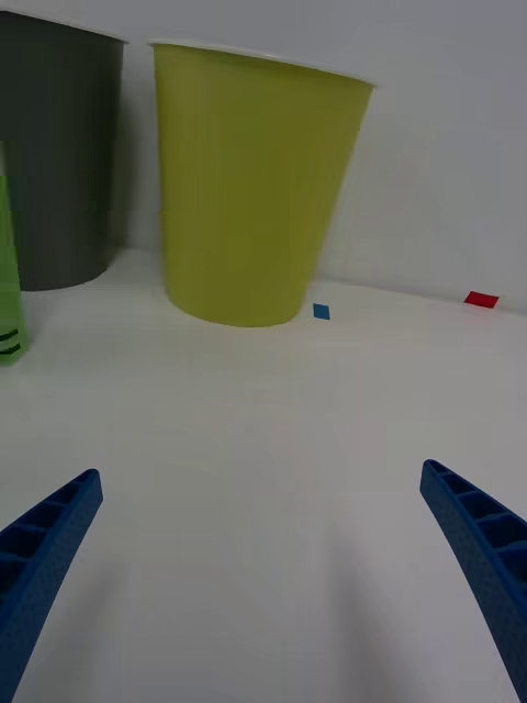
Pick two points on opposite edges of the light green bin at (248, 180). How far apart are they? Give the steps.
Real span ≈ 22.6 cm
Edge pixels: (215, 321), (264, 59)
Span in pixels = √((264 − 215)² + (321 − 59)²) = 267 px
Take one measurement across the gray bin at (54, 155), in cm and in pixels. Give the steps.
Real span ≈ 22.4 cm
Edge pixels: (62, 24), (62, 288)
Span in pixels = 288 − 24 = 264 px
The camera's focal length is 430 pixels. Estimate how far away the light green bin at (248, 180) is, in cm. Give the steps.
Distance = focal length × real span / span in pixels = 430 × 22.6 / 267 = 36.4 cm
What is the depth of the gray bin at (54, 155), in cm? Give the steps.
Distance = focal length × real span / span in pixels = 430 × 22.4 / 264 = 36.5 cm
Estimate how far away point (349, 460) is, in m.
0.297
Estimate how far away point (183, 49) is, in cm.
31.0
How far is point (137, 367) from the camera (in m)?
0.351
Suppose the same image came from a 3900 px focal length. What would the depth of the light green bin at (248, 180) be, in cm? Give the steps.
Distance = focal length × real span / span in pixels = 3900 × 22.6 / 267 = 330.1 cm
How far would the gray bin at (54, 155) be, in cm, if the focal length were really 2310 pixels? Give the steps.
Distance = focal length × real span / span in pixels = 2310 × 22.4 / 264 = 196.0 cm
